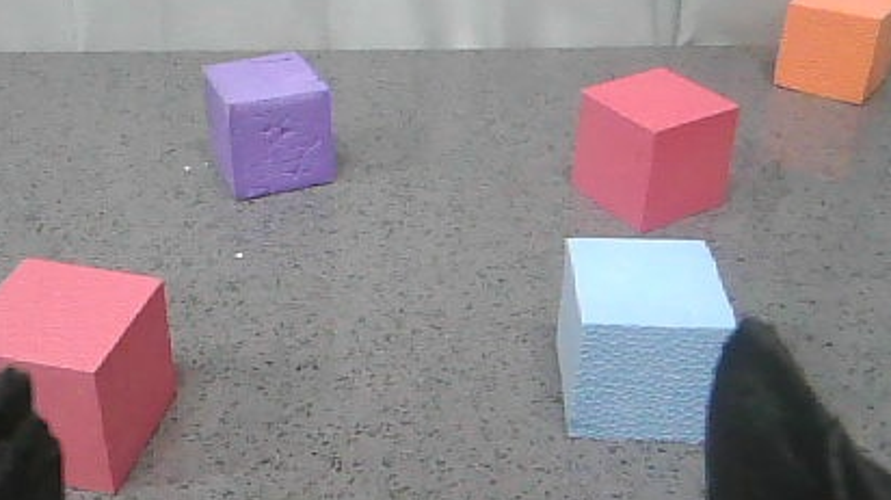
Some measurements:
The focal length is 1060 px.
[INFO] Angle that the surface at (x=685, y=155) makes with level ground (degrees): 89
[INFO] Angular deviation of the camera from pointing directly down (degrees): 57
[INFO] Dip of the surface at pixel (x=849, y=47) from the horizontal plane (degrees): 88
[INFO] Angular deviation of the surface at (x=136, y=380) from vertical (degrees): 1
